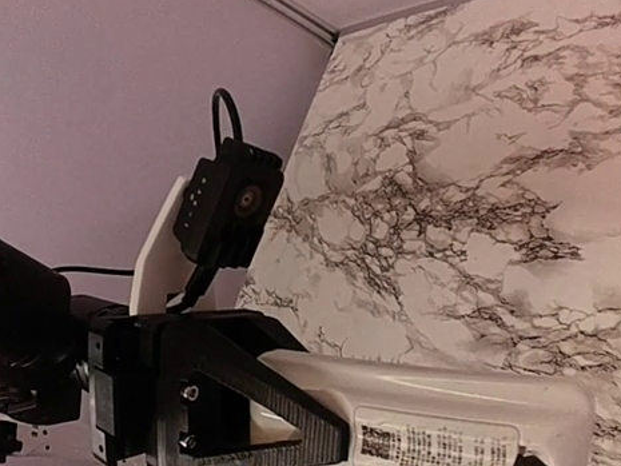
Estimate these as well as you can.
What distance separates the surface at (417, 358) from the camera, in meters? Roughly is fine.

0.44

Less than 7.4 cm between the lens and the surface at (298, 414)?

No.

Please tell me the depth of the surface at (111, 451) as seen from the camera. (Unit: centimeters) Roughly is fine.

17

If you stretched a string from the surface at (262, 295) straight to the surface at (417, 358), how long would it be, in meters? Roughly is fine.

0.34

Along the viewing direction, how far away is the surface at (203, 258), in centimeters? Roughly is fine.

19

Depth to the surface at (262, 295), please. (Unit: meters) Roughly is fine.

0.72

